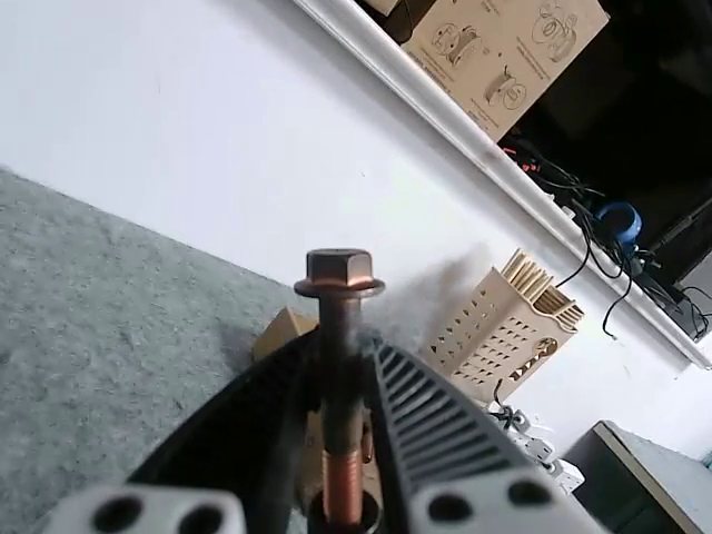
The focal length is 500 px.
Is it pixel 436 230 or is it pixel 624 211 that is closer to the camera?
pixel 436 230

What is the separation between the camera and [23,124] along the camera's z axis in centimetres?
37.3

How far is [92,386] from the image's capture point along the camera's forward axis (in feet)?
0.90

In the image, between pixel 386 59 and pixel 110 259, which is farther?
pixel 386 59

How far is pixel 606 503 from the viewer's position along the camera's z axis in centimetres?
100.9

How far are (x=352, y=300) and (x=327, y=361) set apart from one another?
16mm

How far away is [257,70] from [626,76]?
642 mm

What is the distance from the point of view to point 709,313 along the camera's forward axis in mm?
1040

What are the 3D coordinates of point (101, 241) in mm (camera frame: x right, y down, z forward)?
(-196, -20, 390)

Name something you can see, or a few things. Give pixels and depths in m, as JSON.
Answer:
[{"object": "bolt", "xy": [339, 333], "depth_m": 0.114}, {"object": "wall", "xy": [168, 110], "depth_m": 0.408}]

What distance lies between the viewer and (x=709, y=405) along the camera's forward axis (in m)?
1.25

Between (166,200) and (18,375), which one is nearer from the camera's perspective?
(18,375)

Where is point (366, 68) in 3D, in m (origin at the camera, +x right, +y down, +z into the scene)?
(0.010, -0.179, 0.453)

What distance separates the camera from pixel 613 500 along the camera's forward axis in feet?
3.29

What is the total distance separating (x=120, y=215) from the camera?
44.1 cm

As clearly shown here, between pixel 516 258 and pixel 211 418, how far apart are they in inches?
21.89

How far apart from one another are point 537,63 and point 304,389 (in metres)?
0.55

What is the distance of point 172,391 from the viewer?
1.028 feet
